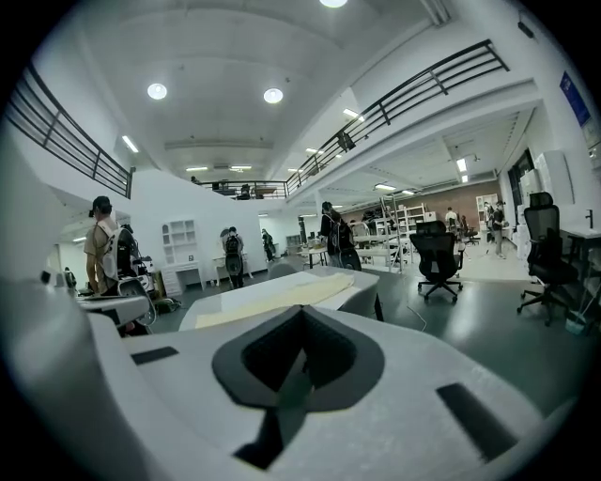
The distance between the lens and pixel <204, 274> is 138.4 in.
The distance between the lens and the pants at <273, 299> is 29.3 in.
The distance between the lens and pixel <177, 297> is 102.9 in.
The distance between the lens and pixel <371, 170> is 135.9 in.
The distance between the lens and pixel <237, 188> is 243.6 in.
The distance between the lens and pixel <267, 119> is 189.1 in.
